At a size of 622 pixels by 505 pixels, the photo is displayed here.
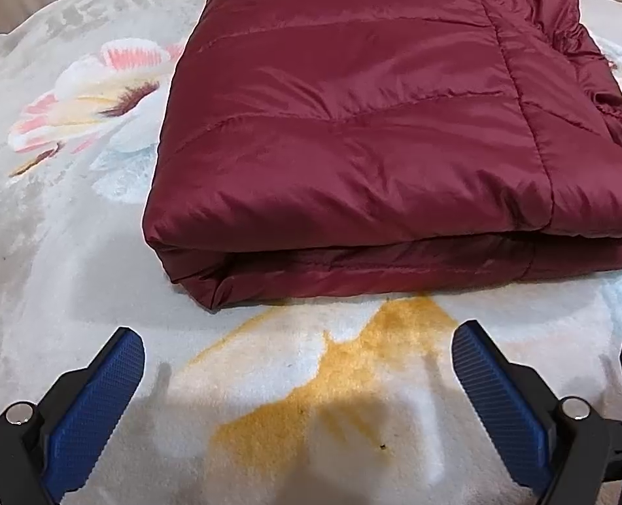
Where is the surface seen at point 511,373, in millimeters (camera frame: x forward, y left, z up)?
(86, -48, -30)

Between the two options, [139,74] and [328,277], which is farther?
[139,74]

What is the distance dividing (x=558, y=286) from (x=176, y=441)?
0.588 feet

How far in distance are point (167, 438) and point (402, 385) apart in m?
0.091

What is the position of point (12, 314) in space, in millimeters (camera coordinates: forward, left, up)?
(177, 163, -39)

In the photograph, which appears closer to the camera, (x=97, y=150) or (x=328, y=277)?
(x=328, y=277)

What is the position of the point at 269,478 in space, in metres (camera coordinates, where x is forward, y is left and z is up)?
(0.124, 0.013, -0.079)

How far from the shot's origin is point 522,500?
106 mm

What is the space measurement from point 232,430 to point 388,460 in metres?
0.057

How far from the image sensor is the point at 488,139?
13.3cm

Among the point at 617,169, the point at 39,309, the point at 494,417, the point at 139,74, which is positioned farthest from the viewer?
the point at 139,74

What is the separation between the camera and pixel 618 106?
0.525 ft

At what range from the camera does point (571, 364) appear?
14.1 centimetres

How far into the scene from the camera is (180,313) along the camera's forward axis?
17.7 centimetres

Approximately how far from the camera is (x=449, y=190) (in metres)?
0.129

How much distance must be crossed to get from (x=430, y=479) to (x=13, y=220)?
0.969 feet

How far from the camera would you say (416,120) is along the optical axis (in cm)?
13.9

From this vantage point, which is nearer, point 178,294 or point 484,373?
point 484,373

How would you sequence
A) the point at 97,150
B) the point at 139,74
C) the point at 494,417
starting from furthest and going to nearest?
the point at 139,74 > the point at 97,150 > the point at 494,417

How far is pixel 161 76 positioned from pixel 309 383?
336mm

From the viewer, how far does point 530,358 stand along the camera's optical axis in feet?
0.481

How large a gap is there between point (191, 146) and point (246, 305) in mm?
73

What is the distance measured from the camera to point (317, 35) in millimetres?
166
